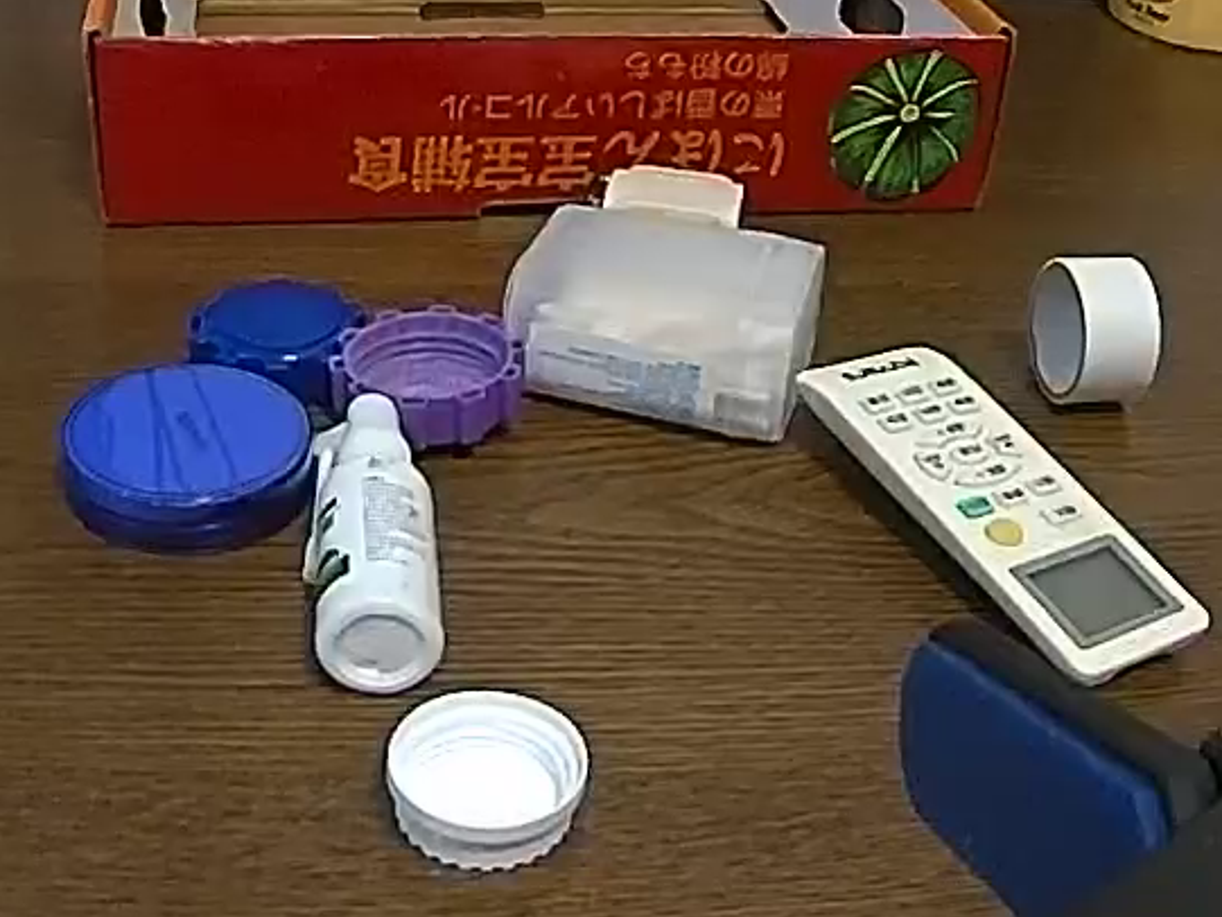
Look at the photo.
Query: Is the small dark blue lid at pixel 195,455 narrow enough to fit between gripper fingers opened all the way to 10 centimetres? Write 1 for yes and 0 for no.
Result: 1
Query: Is the translucent rectangular plastic container at pixel 633,312 to the right of the slim white bottle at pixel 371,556 or to the left of it, in the image?
Result: right
Query: Does the translucent rectangular plastic container at pixel 633,312 come in wider than 6 centimetres? Write 1 for yes and 0 for no.
Result: 1
Query: is the red cardboard box at pixel 294,48 left or right of the translucent rectangular plastic container at pixel 633,312 in this picture?
Result: left
Query: When the slim white bottle is the comparison point, does the red cardboard box at pixel 294,48 sit closer to the camera or farther from it?
Result: farther
Query: Which way along the image's horizontal axis does the small dark blue lid need to go to meet the translucent rectangular plastic container at pixel 633,312? Reply with left or right.
Result: right
